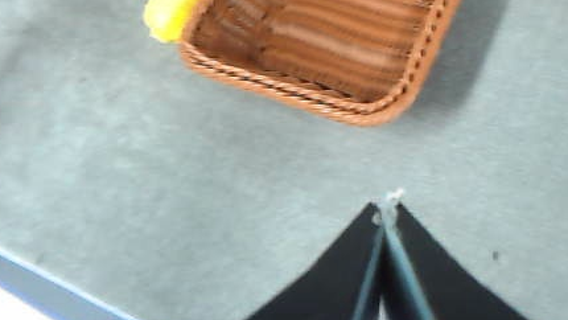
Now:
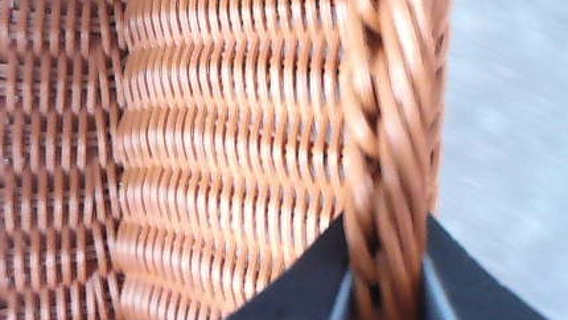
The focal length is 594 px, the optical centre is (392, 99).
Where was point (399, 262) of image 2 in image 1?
moved
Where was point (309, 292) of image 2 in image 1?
on the gripper
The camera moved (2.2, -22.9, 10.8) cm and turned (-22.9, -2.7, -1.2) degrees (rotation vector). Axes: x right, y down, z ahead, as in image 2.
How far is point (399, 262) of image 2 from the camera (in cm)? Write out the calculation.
In image 1: it moved, so can't triangulate
Depth ≈ 9.9 cm
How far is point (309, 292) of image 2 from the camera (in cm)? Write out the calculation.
In image 1: it moves with the camera, so can't triangulate
Depth ≈ 8.8 cm
